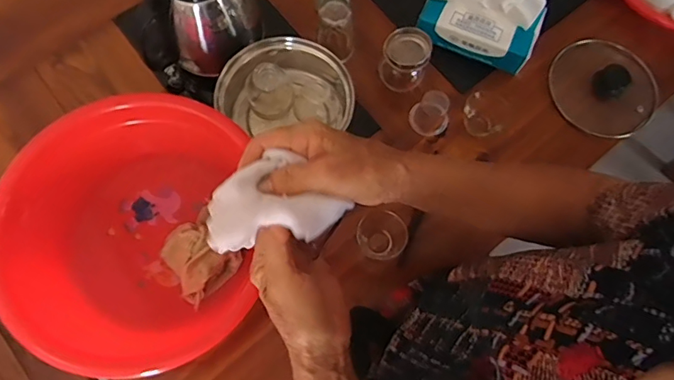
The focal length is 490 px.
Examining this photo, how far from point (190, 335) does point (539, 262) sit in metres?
0.354

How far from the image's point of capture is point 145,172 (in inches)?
24.59

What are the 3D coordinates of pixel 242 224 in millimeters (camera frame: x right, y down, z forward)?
(-65, 24, 339)

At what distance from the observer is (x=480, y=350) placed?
338 millimetres

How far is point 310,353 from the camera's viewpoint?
341 millimetres

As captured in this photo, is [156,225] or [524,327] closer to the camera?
[524,327]

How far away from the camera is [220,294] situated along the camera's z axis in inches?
22.37

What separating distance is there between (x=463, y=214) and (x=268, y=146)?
165 millimetres

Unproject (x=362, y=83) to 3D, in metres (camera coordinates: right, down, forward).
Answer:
(0.036, -0.150, 0.693)

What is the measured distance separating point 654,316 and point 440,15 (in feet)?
1.734

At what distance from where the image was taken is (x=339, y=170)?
13.67 inches

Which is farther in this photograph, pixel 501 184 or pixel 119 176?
pixel 119 176

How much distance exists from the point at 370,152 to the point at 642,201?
0.190m

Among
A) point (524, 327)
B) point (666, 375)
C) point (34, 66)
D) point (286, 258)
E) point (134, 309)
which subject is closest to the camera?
point (666, 375)

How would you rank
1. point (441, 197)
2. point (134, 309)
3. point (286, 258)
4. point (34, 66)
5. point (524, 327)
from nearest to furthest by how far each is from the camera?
1. point (524, 327)
2. point (286, 258)
3. point (441, 197)
4. point (134, 309)
5. point (34, 66)

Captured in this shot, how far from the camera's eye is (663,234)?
293mm

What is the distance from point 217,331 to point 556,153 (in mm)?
495

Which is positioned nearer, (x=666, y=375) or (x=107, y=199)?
(x=666, y=375)

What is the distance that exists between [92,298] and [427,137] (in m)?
0.462

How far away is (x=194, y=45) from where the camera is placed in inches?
24.81

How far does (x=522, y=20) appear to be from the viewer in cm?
65.5

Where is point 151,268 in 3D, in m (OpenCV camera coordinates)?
(-0.225, 0.095, 0.600)

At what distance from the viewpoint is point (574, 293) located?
0.292 meters
